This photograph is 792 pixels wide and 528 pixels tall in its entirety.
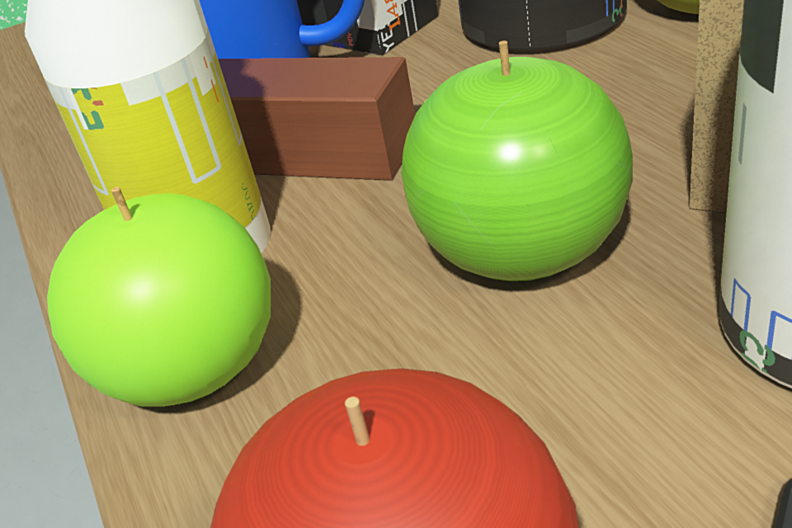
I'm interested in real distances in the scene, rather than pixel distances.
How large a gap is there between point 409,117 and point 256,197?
81 millimetres

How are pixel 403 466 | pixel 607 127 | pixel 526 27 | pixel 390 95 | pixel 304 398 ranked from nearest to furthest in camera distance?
pixel 403 466 < pixel 304 398 < pixel 607 127 < pixel 390 95 < pixel 526 27

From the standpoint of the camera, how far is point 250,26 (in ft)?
1.320

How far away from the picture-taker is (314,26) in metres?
0.431

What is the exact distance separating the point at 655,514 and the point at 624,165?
0.342 ft

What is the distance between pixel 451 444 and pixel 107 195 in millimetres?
190

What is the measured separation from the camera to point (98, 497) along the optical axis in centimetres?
25.2

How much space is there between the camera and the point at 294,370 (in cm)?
27.9

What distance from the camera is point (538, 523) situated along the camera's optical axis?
15.5 cm

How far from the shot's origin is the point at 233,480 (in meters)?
0.169

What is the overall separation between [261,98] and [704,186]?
0.174 m

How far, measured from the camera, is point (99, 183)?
30.0cm

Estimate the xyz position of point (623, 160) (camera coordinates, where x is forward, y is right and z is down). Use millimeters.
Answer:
(263, 69, -31)

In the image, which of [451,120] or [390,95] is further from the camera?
[390,95]

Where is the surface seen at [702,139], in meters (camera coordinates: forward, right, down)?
(0.291, 0.102, -0.041)

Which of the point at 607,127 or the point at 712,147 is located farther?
the point at 712,147

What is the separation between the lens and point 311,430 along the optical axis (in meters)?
0.164
